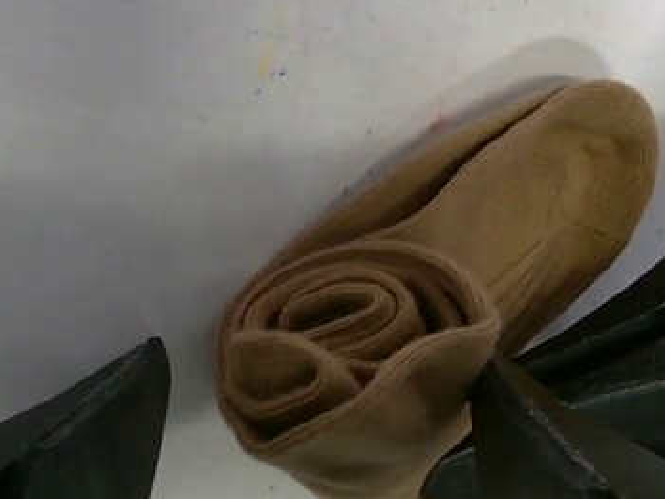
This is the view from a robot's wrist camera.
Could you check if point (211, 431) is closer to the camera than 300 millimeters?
yes
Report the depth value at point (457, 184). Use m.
0.166 meters
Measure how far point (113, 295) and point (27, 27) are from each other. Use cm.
5.0 centimeters
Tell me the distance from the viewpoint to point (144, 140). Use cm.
13.5 centimeters
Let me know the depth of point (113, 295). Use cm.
14.2 centimeters
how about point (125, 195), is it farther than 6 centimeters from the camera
yes
